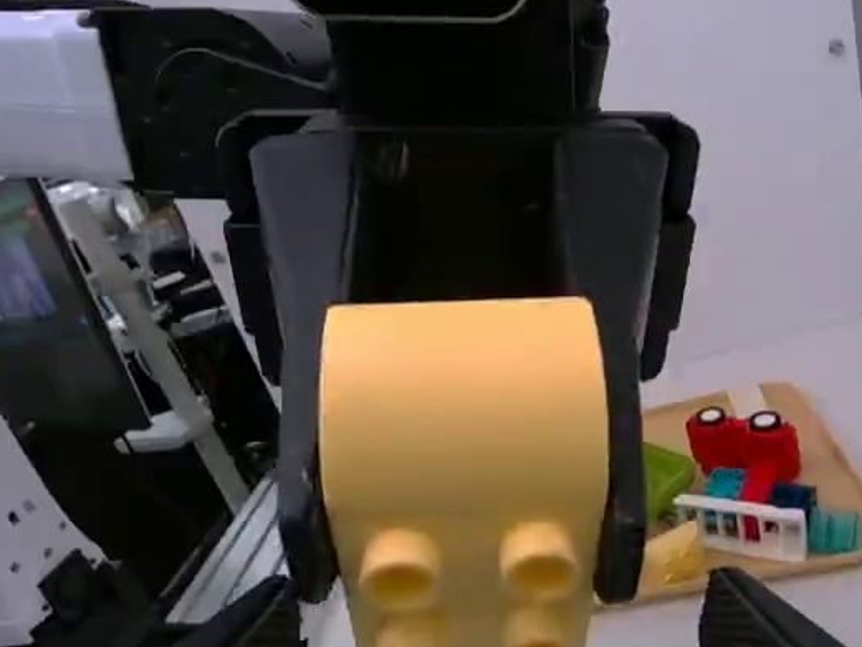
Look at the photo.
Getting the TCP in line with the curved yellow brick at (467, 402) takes 0.2 in left and 1.5 in up.
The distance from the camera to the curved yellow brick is 2.8 in.
